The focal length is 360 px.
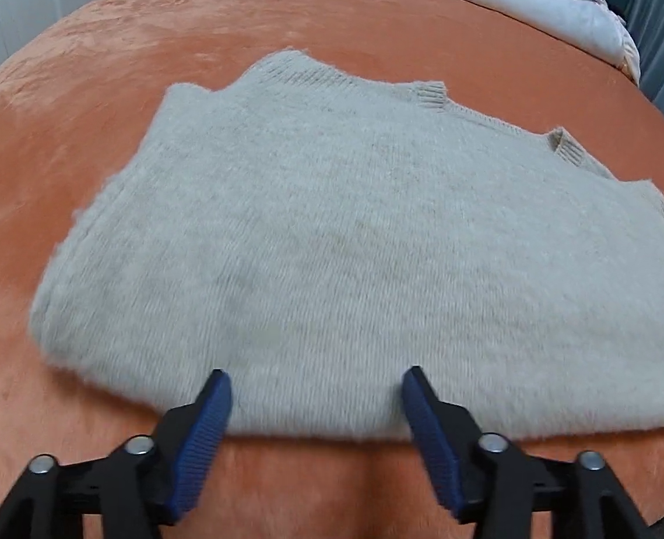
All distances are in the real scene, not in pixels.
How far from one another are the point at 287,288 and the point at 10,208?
0.654ft

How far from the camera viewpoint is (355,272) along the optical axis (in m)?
0.158

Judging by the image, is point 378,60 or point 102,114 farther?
point 378,60

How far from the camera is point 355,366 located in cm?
13.5

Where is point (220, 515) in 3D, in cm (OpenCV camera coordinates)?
(-4.3, 9.6, 11.2)

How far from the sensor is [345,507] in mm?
122

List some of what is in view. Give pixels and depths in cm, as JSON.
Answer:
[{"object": "pale grey fuzzy knit sweater", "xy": [363, 263], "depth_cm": 16.1}, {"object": "orange plush bed cover", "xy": [24, 192], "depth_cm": 17.2}]

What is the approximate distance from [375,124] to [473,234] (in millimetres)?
99

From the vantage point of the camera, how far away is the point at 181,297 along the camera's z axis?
0.134 m

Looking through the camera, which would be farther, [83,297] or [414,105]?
[414,105]

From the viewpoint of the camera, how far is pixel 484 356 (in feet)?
0.476

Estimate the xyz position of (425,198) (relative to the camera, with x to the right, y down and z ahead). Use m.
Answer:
(0.052, -0.039, 0.192)

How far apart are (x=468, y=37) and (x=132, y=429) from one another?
666 mm

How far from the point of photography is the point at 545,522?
12.4 cm

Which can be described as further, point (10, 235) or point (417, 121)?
point (417, 121)

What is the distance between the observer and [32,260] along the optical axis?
150 mm

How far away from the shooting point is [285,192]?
0.174 m
